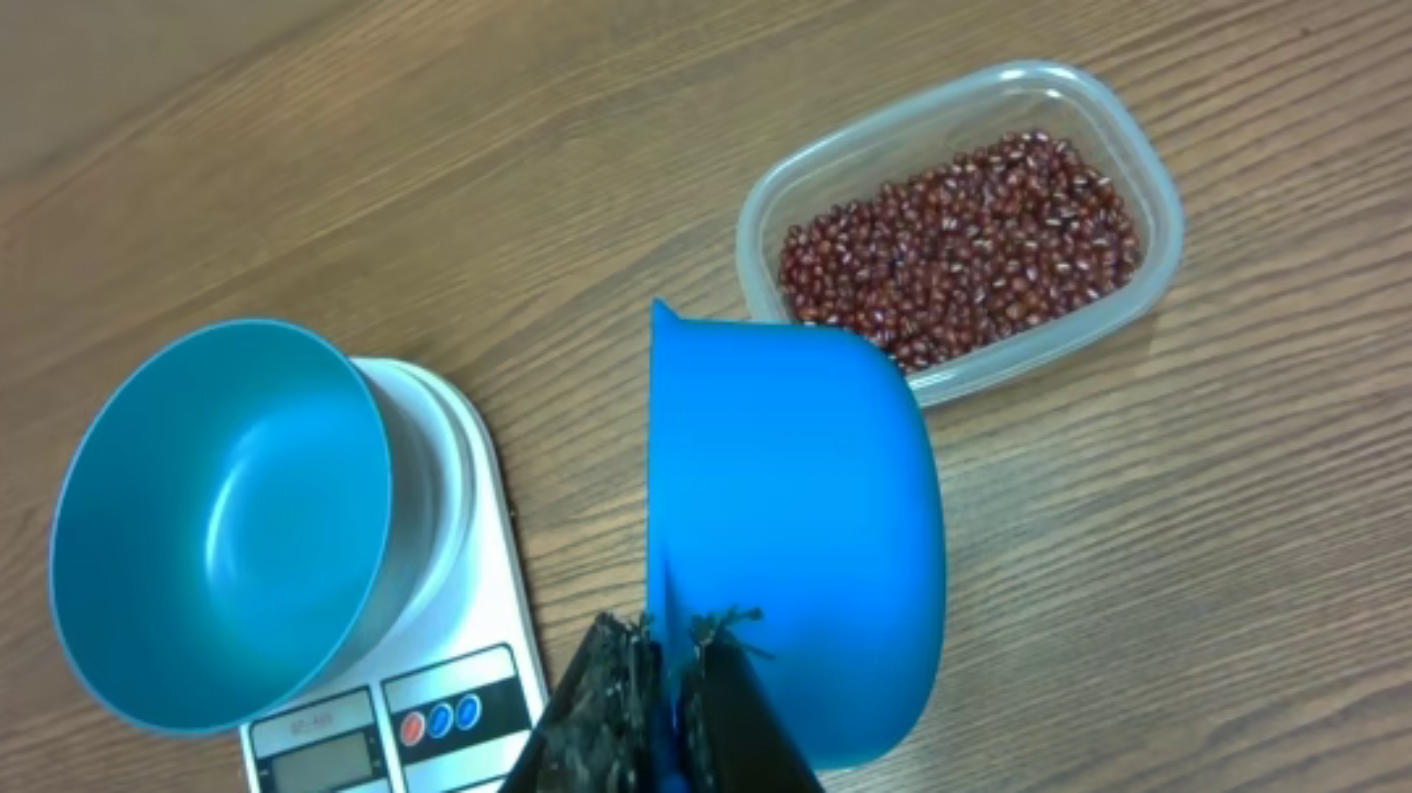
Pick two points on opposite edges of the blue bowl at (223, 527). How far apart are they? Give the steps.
Real size ~ 16.6 cm
Opposite edges: (200, 730), (245, 321)
Size in pixels = sqrt((245 - 200)**2 + (730 - 321)**2) = 411 px
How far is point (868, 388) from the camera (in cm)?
10.8
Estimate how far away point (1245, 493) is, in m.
0.340
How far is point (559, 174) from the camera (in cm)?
47.2
